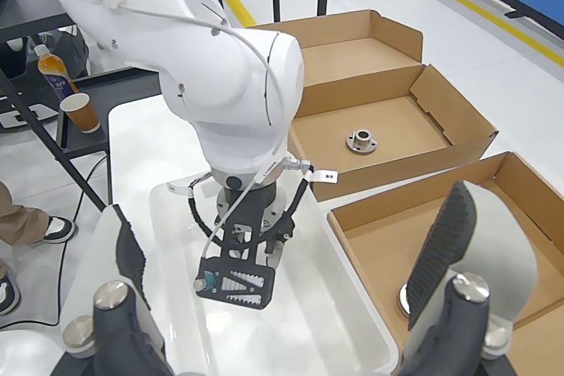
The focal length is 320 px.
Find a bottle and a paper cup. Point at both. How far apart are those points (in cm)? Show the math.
Bottle: pixel (51, 65), depth ≈ 88.5 cm
Paper cup: pixel (77, 107), depth ≈ 86.1 cm
Gap in the image plane ≈ 15.5 cm
Depth gap = 88.5 − 86.1 = 2.4 cm
Distance = √(gap in the image plane² + depth gap²) = √(15.5² + 2.4²) = 15.7 cm
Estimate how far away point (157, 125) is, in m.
0.602
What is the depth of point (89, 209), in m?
1.196
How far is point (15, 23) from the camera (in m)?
0.631
